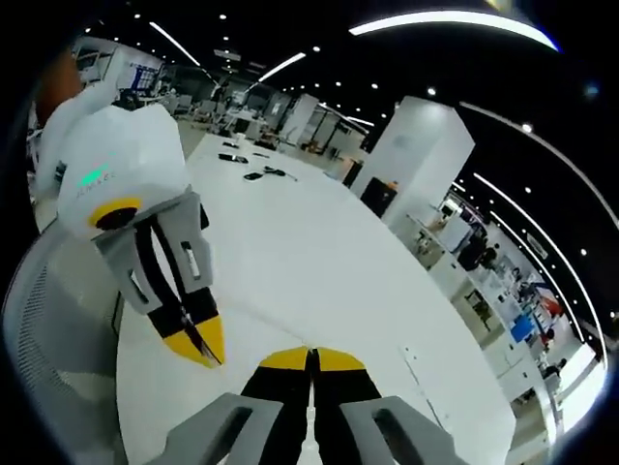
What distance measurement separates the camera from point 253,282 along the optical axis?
408 mm

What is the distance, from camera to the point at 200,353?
13.2 centimetres

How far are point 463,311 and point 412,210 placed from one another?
2.300 meters

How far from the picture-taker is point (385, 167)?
2616mm

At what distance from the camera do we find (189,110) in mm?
4177

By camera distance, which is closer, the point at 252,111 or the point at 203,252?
the point at 203,252

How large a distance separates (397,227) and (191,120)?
5956mm

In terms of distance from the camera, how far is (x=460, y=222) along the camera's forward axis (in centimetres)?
188.5

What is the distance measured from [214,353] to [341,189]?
1.528 metres

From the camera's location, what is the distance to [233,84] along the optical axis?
4434mm

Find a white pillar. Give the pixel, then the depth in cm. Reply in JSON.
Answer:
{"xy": [416, 145], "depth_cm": 221.5}

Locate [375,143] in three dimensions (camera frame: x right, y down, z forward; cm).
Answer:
(108.7, -175.9, 293.6)

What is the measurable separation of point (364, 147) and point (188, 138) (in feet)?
11.734

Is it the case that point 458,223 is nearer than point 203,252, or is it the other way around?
point 203,252

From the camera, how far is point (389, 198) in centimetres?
241.7

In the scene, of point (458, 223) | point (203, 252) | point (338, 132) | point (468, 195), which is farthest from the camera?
point (338, 132)

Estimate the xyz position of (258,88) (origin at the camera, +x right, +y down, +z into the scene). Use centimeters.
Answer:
(-158.2, -501.6, 475.3)

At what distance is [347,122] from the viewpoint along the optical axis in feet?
17.152

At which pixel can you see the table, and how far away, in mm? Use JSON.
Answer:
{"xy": [319, 252], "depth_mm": 628}
